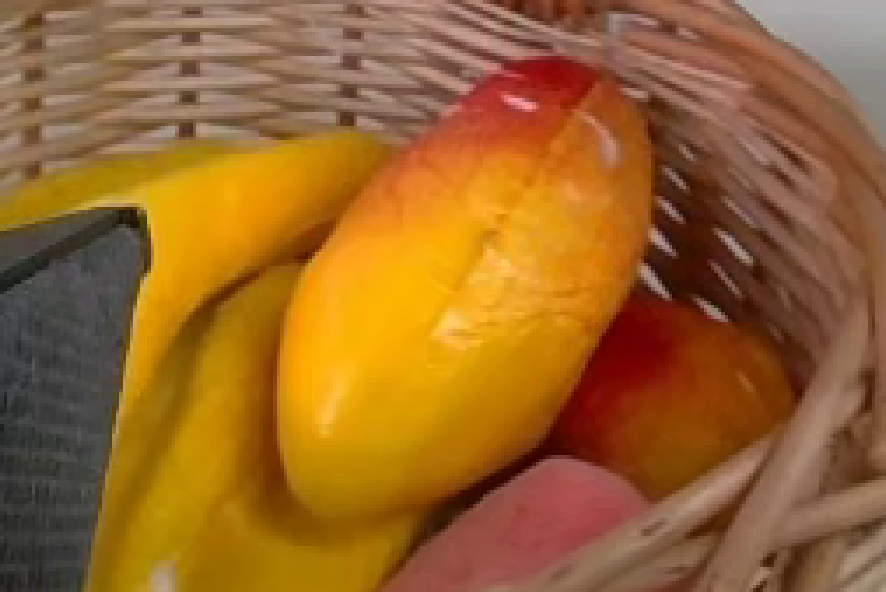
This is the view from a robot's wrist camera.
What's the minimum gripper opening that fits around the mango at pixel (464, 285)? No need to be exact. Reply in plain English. About 5 cm across.
